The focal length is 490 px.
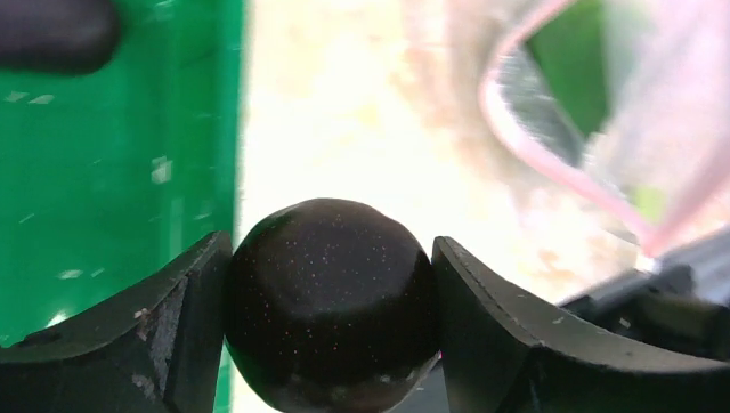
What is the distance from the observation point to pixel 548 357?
0.071 meters

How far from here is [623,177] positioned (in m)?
0.294

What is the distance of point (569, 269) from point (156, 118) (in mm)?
365

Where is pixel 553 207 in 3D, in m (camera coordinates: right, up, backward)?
(0.157, 0.000, -0.424)

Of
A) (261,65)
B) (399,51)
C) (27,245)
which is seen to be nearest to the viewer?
(27,245)

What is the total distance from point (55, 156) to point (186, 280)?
0.148m

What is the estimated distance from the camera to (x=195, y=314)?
0.106 m

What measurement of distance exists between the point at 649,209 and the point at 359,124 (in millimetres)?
174

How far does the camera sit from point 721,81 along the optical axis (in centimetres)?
24.3

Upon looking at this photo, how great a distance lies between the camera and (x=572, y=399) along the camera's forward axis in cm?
6.4

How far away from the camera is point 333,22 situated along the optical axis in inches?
11.38

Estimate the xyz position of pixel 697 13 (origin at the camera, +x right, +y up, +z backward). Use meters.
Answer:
(0.156, 0.091, -0.238)

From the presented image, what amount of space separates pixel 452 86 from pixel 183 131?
0.650 feet

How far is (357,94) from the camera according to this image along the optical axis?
0.302 m

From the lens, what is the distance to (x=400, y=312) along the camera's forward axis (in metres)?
0.124

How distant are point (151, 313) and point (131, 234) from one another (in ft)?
0.531

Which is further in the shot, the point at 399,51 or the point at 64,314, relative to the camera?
the point at 399,51

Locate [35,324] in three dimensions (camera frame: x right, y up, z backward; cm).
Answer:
(-14.5, -5.2, -20.8)

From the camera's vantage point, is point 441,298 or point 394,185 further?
point 394,185

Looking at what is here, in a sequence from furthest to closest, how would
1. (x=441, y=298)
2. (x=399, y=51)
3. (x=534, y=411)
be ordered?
(x=399, y=51), (x=441, y=298), (x=534, y=411)

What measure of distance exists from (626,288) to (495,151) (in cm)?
22.4

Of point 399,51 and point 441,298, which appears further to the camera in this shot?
point 399,51

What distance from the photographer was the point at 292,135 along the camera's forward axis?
0.914 ft
